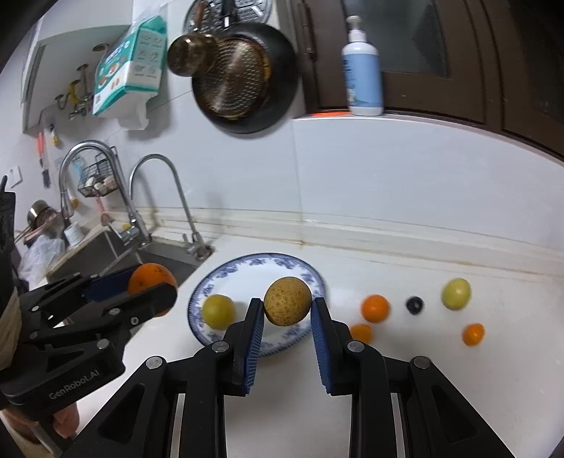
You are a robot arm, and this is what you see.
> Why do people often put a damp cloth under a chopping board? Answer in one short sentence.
It keeps the board from sliding while they cut.
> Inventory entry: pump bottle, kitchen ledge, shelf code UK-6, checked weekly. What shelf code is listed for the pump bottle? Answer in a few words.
Shelf code UK-6
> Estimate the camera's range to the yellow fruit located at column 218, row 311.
277 mm
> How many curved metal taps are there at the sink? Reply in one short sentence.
There are two curved metal taps at the sink.
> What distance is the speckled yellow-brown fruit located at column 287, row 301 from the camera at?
107 mm
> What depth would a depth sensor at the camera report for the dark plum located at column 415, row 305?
257 mm
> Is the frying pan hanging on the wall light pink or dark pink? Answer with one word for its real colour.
Black
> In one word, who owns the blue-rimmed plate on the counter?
Unknown
